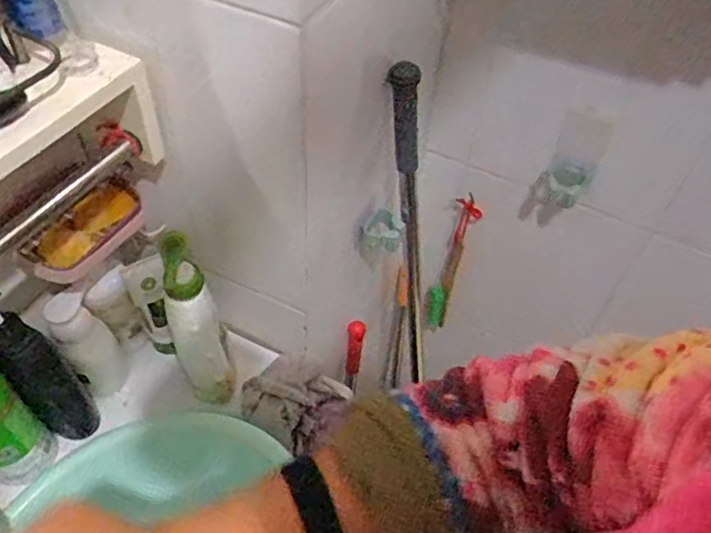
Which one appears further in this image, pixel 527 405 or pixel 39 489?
pixel 39 489

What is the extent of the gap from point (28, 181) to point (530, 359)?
1.529 ft

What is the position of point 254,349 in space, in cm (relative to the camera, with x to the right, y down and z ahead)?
(-12.2, 10.1, 73.1)

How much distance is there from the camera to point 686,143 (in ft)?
2.201

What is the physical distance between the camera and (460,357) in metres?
1.112

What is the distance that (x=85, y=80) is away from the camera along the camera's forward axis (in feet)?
1.525

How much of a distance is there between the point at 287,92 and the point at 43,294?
1.022 feet

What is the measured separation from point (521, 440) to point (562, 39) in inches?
19.80

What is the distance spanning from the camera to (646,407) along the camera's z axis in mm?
295

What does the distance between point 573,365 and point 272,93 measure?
315mm

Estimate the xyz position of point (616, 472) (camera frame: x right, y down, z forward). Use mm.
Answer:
(127, 100, 294)

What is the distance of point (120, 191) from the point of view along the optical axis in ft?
2.041

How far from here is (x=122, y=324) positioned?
0.679m

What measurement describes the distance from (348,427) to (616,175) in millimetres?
526

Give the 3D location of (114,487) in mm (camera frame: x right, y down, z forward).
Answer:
(-260, 239, 654)

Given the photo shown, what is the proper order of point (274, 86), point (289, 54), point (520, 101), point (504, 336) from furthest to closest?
1. point (504, 336)
2. point (520, 101)
3. point (274, 86)
4. point (289, 54)

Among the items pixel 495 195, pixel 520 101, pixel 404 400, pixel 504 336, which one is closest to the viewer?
pixel 404 400

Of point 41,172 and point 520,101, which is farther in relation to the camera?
point 520,101

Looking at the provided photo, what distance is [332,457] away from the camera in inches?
13.99

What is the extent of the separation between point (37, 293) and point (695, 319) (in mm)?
812

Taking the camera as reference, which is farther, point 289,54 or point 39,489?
point 39,489

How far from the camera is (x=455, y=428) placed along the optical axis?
0.355m

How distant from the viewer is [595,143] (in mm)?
700
